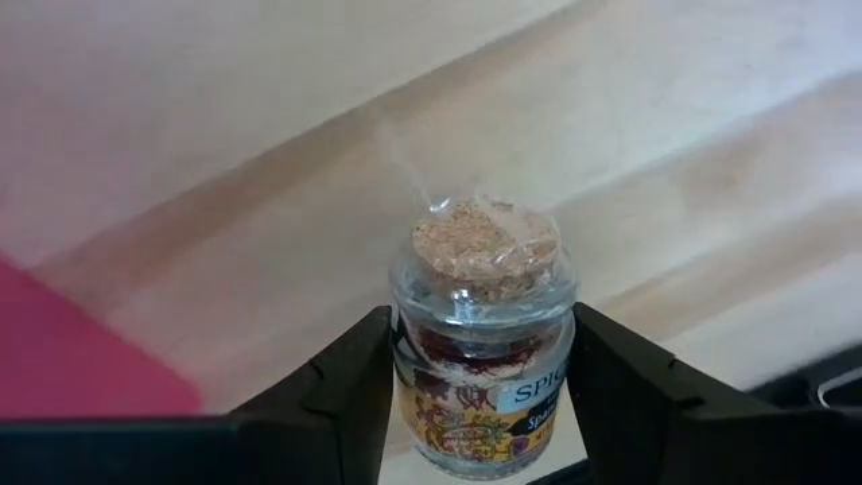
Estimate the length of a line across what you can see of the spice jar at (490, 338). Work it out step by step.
Real size ≈ 3.7 cm
Edge pixels: (395, 344), (573, 333)
Size in pixels = √((573 - 395)² + (344 - 333)²) = 178 px
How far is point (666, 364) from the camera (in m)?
0.073
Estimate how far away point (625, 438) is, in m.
0.071
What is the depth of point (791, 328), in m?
0.171
